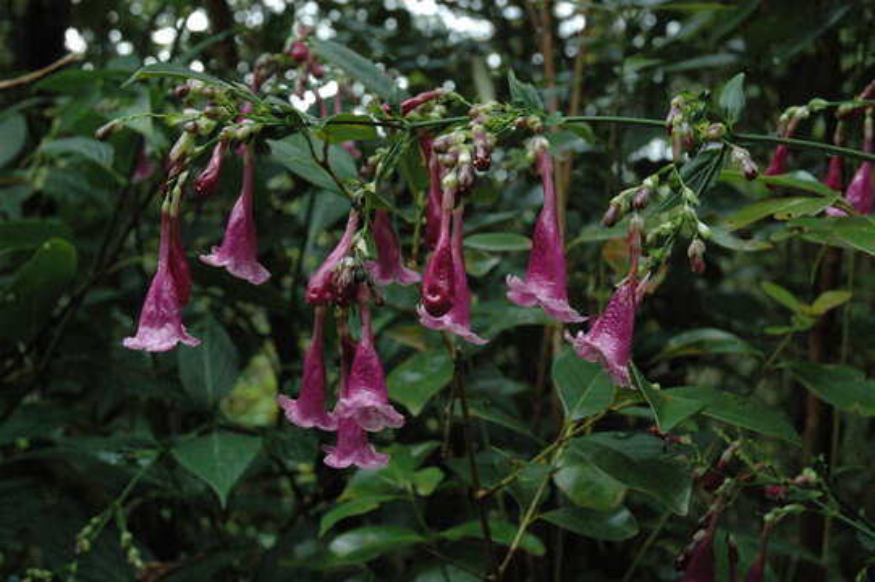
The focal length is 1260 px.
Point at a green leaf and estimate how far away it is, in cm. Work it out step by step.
Position in the image: (739, 413)
Edge pixels: (670, 388), (798, 435)
Span in the image = √((798 - 670)² + (435 - 388)²) = 136 px
Physical span ≈ 3.3 cm
Depth = focal length · physical span / span in the image = 1260 · 3.3 / 136 = 30.6 cm
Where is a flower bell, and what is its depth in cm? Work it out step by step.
Position in the image: (545, 253)
Edge pixels: (542, 138), (547, 314)
Span in the image = √((547 - 542)² + (314 - 138)²) = 176 px
Physical span ≈ 4.2 cm
Depth = focal length · physical span / span in the image = 1260 · 4.2 / 176 = 30.1 cm
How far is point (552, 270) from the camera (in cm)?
30.0
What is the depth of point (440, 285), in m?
0.283
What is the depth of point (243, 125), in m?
0.281
